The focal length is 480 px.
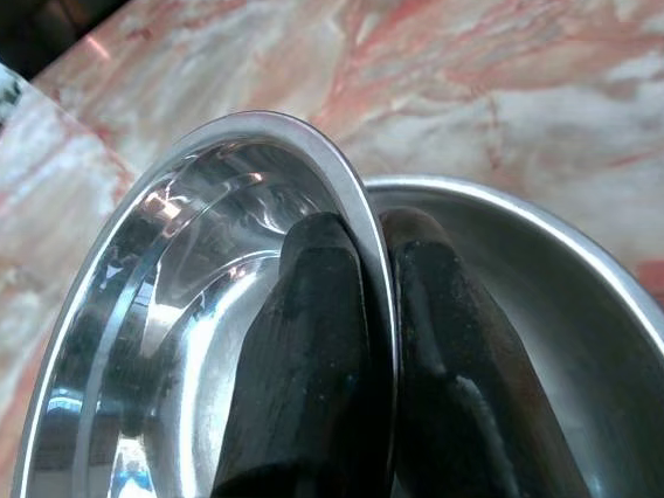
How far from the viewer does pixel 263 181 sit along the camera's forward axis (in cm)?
14.1

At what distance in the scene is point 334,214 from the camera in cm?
8.5

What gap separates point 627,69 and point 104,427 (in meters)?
0.230

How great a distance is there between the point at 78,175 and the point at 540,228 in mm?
410

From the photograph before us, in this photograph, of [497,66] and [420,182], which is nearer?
[420,182]

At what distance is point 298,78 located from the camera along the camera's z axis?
29.9cm

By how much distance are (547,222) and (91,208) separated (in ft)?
1.122

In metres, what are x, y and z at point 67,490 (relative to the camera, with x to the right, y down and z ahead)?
(-0.086, 0.078, 0.152)

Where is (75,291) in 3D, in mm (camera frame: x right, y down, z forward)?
(-90, 15, 164)

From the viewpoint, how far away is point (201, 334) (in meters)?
0.170

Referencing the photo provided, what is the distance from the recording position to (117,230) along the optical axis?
160 mm

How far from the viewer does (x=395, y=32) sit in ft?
0.883

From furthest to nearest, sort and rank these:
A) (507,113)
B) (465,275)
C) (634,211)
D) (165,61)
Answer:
(165,61) → (507,113) → (634,211) → (465,275)

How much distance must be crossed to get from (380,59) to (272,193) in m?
0.157

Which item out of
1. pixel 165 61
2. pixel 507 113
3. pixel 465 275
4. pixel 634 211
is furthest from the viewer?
pixel 165 61

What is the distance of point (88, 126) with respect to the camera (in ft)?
1.583

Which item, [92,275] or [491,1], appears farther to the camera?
[491,1]

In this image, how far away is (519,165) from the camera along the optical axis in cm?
17.7

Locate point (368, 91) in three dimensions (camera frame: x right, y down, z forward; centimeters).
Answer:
(2.0, -8.4, 25.3)

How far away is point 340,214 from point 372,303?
0.019 m

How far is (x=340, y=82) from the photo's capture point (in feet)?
0.892

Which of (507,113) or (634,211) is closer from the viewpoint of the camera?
(634,211)

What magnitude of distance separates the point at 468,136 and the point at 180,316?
0.137 meters
